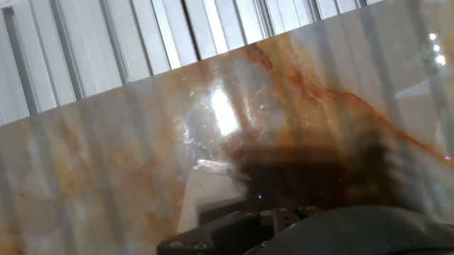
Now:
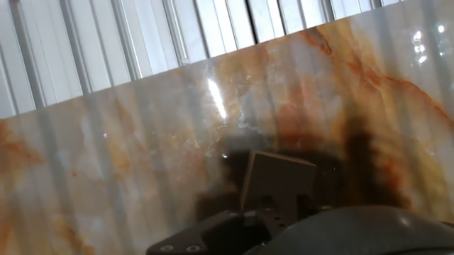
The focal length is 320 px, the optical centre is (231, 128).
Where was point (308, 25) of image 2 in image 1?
[248, 42]
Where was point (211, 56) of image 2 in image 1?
[155, 73]
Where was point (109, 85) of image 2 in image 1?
[55, 105]
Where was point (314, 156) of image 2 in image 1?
[260, 169]
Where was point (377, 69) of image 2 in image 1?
[318, 81]
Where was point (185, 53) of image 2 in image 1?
[129, 72]
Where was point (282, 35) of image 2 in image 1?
[224, 51]
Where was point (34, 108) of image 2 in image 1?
out of view
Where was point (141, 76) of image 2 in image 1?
[86, 95]
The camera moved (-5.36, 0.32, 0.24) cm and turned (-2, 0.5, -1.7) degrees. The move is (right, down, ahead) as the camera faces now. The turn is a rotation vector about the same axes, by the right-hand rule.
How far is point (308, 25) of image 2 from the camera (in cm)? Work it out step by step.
Same point in image 1: (248, 42)
Lens distortion: small
With the camera's turn undone = (248, 42) rotated by (2, -0.5, 1.7) degrees = (248, 30)
Disparity in x = 248 - 308 = -60 px
Pixels from centre = 248 - 231 = 17 px
Depth = (focal length * move right - pixels from centre * move ahead) / disparity = (320 * (-5.36) - 17 * 0.24) / (-60) = (-1715.2 - 4.08) / (-60) = -1719.28 / (-60) = 28.7 cm
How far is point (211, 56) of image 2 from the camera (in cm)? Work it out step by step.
Same point in image 1: (155, 73)
Lens distortion: small
With the camera's turn undone = (155, 73) rotated by (2, -0.5, 1.7) degrees = (153, 59)
Disparity in x = 153 - 211 = -58 px
Pixels from centre = 153 - 231 = -78 px
Depth = (focal length * move right - pixels from centre * move ahead) / disparity = (320 * (-5.36) - (-78) * 0.24) / (-58) = (-1715.2 - (-18.72)) / (-58) = -1696.48 / (-58) = 29.2 cm
